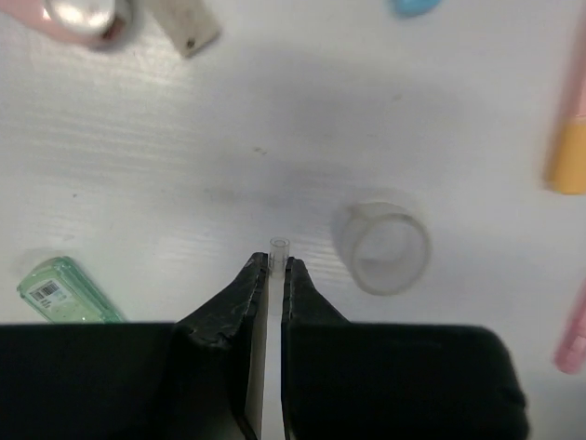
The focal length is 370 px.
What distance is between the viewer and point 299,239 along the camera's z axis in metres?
0.210

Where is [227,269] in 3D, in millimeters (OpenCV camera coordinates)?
(-37, 28, 208)

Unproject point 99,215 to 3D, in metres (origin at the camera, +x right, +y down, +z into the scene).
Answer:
(-0.099, -0.002, 0.185)

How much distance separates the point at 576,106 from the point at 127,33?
23.7 centimetres

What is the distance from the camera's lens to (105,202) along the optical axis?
18.3 centimetres

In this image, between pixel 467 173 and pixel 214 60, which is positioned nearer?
pixel 214 60

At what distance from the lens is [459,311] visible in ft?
0.823

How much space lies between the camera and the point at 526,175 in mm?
224

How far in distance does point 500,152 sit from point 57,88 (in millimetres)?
235

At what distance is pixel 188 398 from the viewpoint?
0.042m

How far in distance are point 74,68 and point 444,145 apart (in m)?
0.190

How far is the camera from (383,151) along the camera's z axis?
0.201 meters

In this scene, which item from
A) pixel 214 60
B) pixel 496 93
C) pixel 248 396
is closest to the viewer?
pixel 248 396

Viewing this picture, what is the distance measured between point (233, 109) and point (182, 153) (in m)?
0.033

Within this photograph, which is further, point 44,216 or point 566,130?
point 566,130

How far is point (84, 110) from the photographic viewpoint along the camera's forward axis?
168mm

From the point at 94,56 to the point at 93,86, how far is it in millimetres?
13

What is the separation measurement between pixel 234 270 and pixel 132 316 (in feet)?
0.211

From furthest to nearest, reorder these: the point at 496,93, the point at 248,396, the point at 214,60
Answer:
the point at 496,93 → the point at 214,60 → the point at 248,396

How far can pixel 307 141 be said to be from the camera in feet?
0.630

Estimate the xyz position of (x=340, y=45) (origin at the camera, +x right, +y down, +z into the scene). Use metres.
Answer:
(0.023, -0.086, 0.179)

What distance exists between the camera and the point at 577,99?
0.668ft

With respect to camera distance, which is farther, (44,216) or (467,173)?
(467,173)
